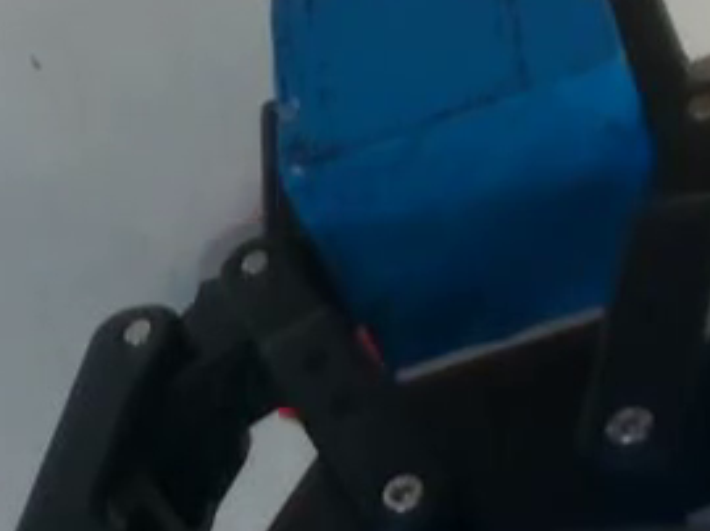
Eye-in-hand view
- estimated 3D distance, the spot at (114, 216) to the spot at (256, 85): 66 millimetres
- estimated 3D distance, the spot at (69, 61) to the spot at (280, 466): 182 millimetres
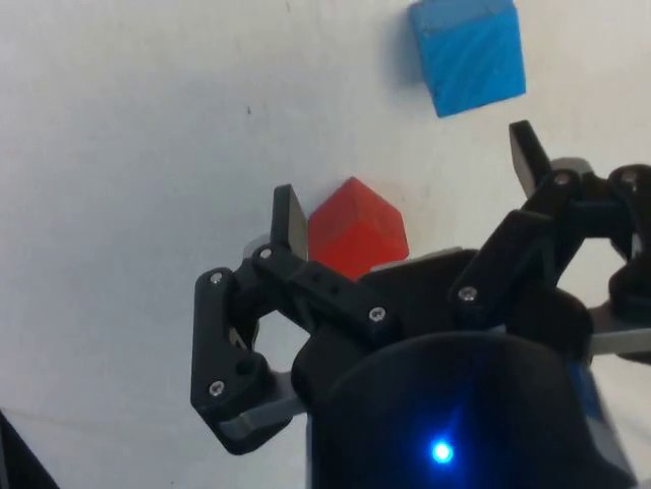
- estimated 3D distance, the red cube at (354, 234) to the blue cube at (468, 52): 132 millimetres
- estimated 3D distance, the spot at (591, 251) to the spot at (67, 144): 387 millimetres
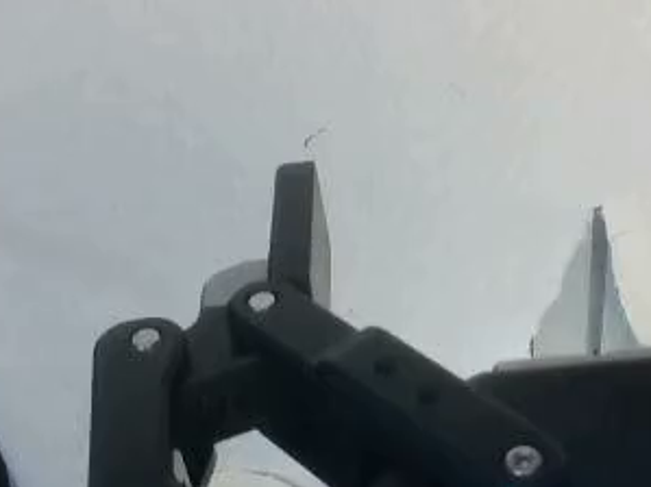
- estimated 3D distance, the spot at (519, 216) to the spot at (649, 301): 99 millimetres
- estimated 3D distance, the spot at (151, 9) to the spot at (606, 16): 211 millimetres
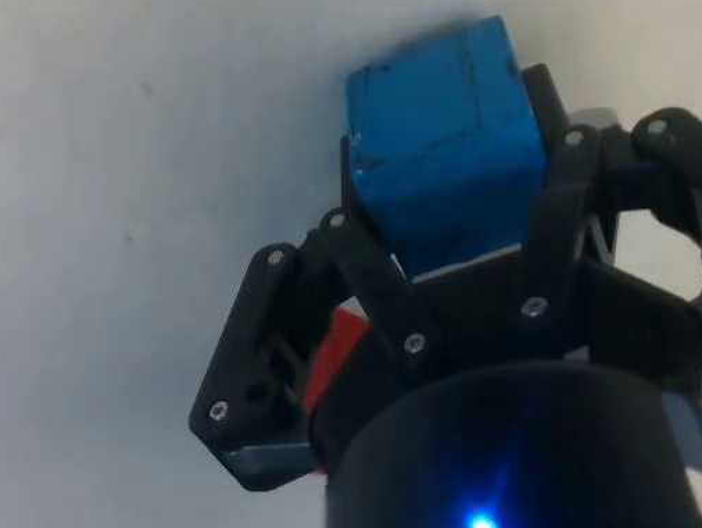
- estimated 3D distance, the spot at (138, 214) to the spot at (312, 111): 79 millimetres
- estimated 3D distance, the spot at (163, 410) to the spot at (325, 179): 160 millimetres
